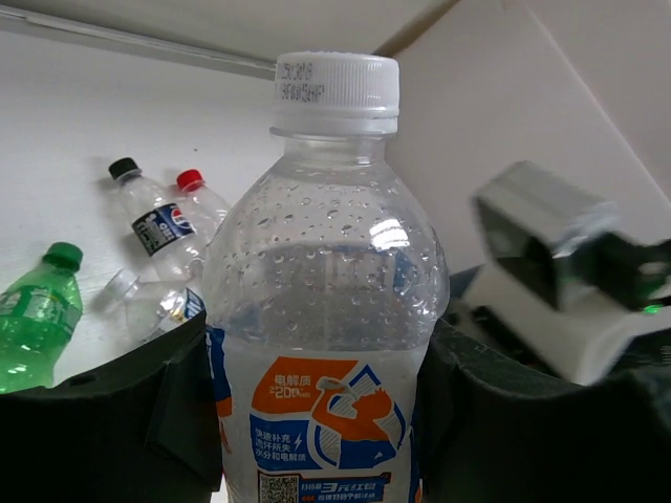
distance between the blue-and-white label at pixel <159, 227> and the bottle at pixel <327, 287>: 403 mm.
the blue-and-white label at pixel <159, 227> breadth: 52 mm.
camera depth of the blue-and-white label at pixel <159, 227>: 441 mm.
